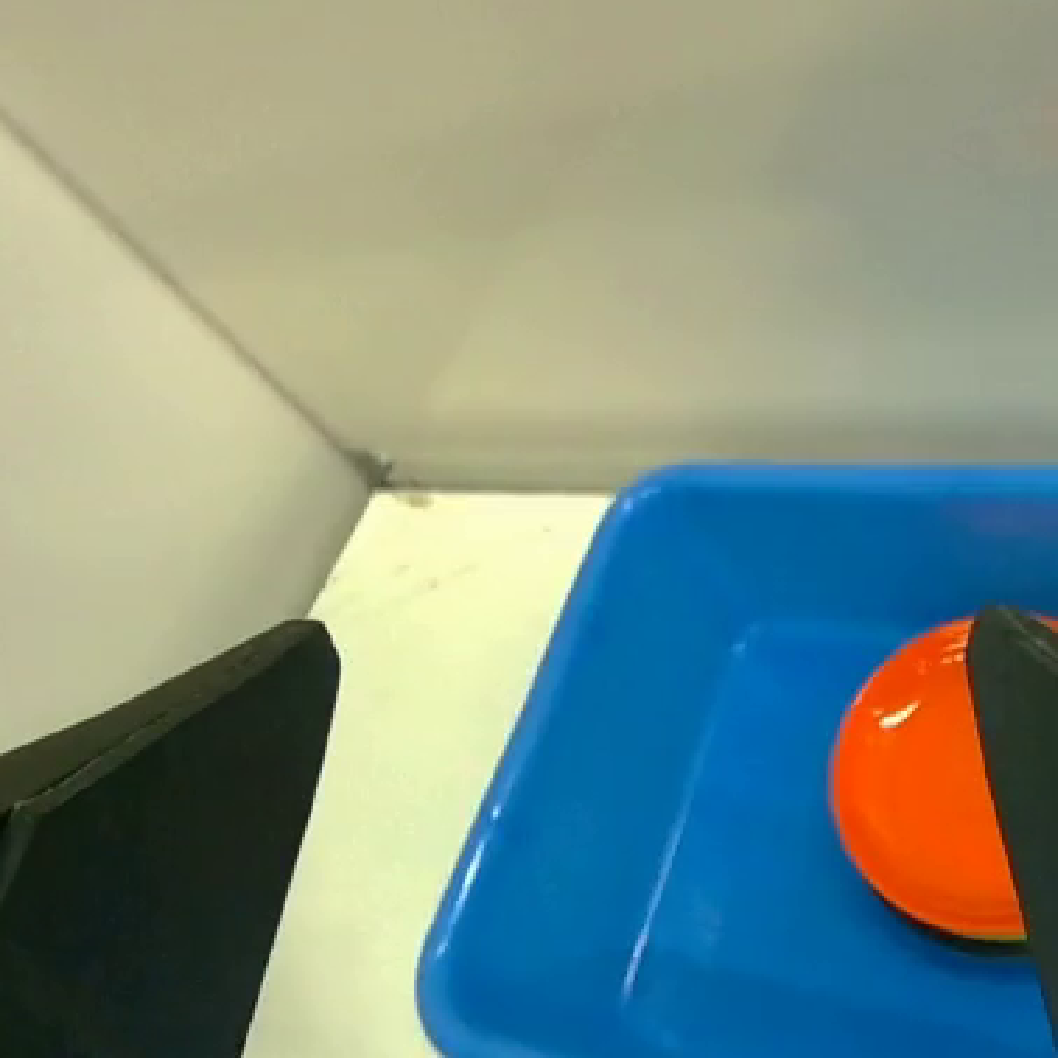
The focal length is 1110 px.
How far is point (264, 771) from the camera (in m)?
0.125
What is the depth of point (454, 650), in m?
0.778
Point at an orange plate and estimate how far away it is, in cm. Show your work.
Position in the image: (916, 821)
Endpoints: (890, 655), (940, 931)
Span in pixels = sqrt((940 - 890)**2 + (931 - 655)**2) = 280 px
Physical span ~ 13.2 cm
Depth = focal length * physical span / span in pixels = 1110 * 13.2 / 280 = 52.3 cm
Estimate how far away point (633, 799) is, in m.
0.572
